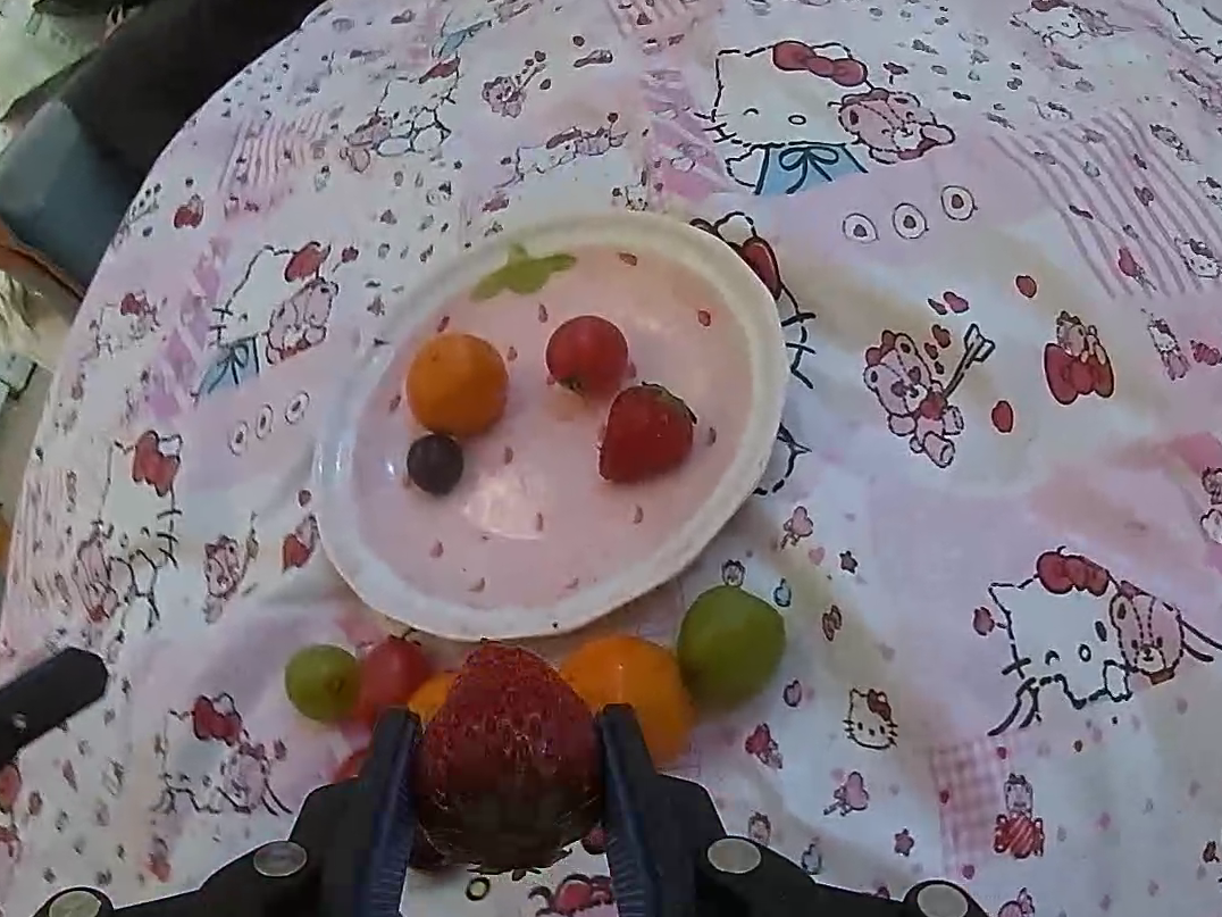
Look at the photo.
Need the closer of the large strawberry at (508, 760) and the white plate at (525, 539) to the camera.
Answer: The large strawberry.
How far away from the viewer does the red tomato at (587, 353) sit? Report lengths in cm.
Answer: 25.9 cm.
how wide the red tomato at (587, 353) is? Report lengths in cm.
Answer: 3.4 cm.
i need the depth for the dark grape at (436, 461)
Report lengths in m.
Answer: 0.287 m.
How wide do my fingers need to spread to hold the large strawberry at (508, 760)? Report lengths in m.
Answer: 0.029 m.
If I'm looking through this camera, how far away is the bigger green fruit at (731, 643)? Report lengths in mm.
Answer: 186 mm.
